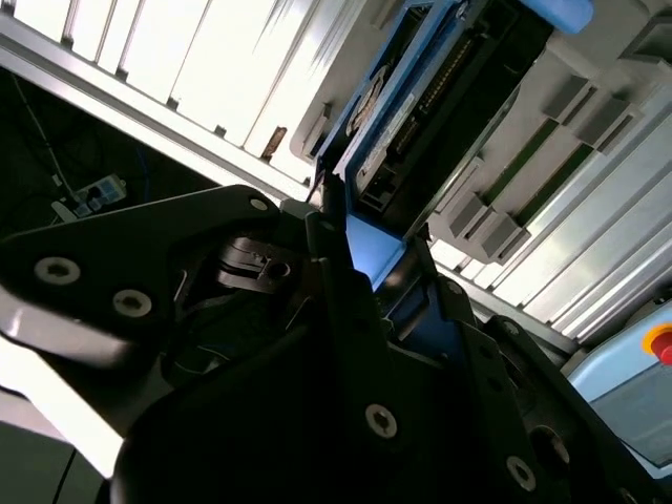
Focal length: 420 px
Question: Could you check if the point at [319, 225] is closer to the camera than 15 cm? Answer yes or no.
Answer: yes

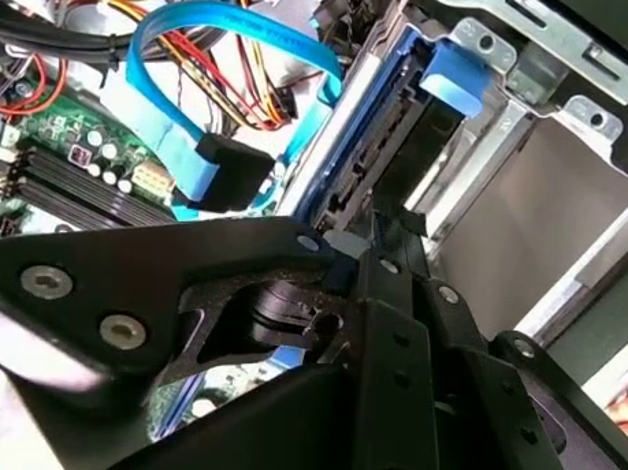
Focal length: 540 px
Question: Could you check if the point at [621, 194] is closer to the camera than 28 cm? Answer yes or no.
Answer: yes

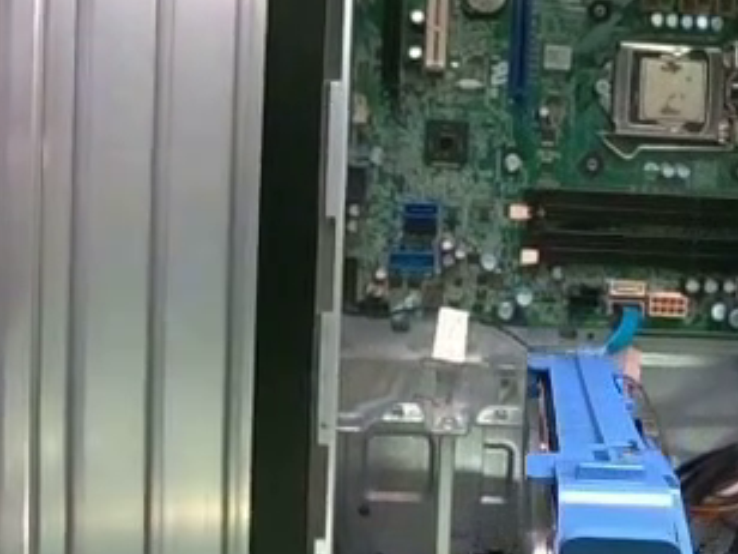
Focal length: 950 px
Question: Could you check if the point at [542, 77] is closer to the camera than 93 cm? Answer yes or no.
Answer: yes

